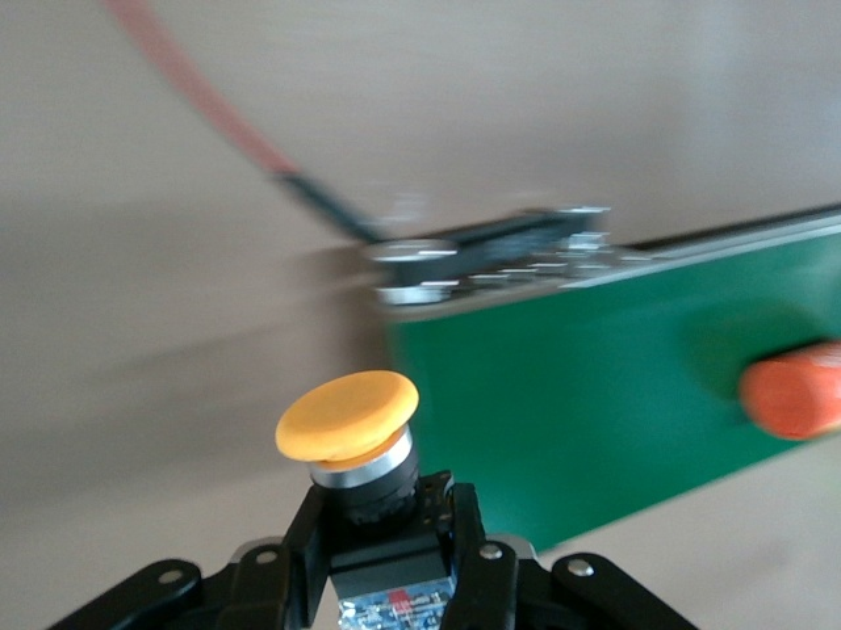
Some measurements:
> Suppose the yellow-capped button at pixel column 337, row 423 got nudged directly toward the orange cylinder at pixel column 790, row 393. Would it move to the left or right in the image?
right
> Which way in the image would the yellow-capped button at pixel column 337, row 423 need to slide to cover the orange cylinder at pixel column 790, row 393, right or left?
right
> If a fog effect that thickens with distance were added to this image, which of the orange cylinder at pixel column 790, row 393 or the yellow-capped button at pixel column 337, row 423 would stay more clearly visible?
the yellow-capped button
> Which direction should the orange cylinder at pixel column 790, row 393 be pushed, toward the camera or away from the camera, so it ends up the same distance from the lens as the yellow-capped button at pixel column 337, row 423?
toward the camera
